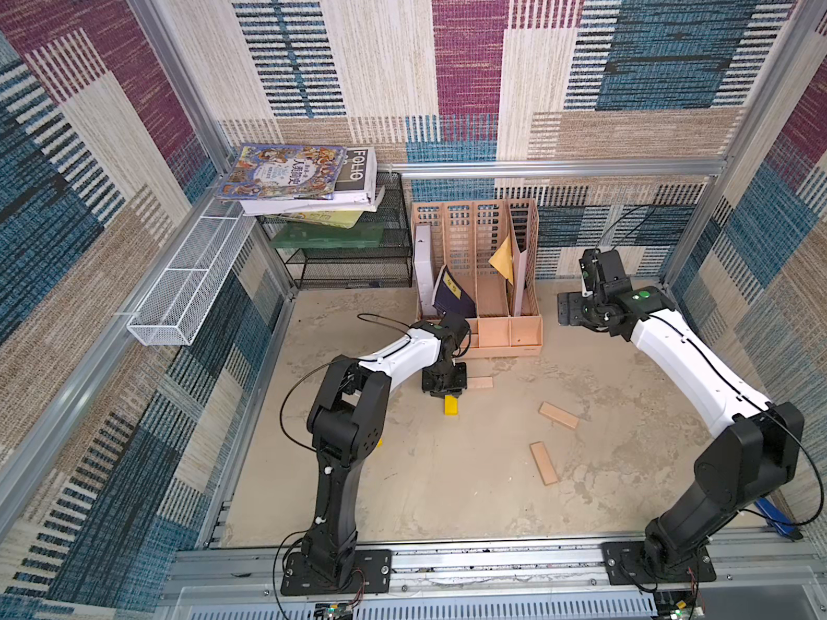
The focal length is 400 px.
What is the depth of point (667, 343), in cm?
53.9
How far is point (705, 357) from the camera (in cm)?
51.0
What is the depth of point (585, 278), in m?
0.678
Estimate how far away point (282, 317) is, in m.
1.219
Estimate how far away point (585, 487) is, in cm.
85.0
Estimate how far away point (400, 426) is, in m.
0.938
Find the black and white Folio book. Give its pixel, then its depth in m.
(357, 191), 0.810 m
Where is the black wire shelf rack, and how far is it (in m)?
(391, 263), 1.029 m
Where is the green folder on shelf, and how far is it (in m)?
(311, 235), 0.991 m
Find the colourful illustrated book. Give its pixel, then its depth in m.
(269, 176), 0.819 m
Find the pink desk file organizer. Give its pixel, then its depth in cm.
(493, 257), 92.2 cm
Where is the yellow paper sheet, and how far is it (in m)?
(501, 259), 0.923 m
